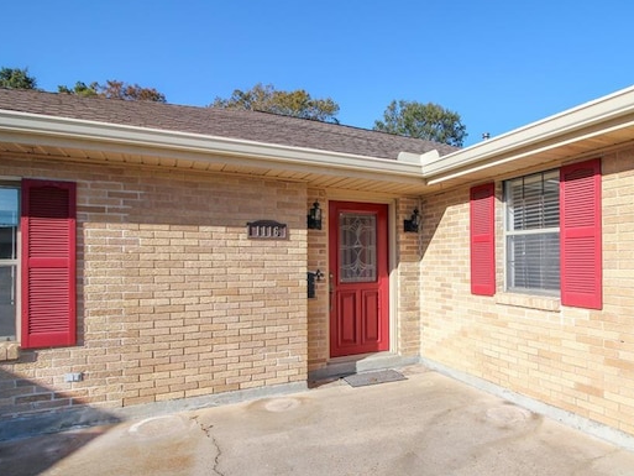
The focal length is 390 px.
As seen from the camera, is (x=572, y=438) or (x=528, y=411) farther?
(x=528, y=411)

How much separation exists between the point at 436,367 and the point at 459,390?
788mm

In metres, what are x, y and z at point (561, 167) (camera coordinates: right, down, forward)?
(2.42, -0.70, 3.71)

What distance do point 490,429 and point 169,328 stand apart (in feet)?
11.0

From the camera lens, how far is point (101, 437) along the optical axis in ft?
12.1

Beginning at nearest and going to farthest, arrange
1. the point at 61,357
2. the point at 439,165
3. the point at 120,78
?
the point at 61,357
the point at 439,165
the point at 120,78

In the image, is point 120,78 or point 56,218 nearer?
point 56,218

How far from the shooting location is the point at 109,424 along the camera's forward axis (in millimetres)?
3975

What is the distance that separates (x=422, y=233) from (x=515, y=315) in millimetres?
2021

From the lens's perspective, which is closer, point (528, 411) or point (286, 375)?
point (528, 411)

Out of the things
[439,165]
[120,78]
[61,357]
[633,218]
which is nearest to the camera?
[633,218]

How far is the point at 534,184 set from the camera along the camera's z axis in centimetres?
417

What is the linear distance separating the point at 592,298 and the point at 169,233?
4.20m

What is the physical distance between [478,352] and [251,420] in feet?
9.17

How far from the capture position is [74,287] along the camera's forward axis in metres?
3.93

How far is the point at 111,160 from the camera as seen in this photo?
4041 mm

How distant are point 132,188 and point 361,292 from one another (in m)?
3.23

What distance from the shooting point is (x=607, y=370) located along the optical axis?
10.7 feet

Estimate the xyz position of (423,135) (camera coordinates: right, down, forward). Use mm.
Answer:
(8025, -7690, 29073)

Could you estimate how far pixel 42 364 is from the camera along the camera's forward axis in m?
3.84

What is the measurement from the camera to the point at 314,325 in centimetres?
519

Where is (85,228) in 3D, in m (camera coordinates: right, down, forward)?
(-2.24, -0.09, 4.02)

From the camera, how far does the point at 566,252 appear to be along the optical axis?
11.8 ft
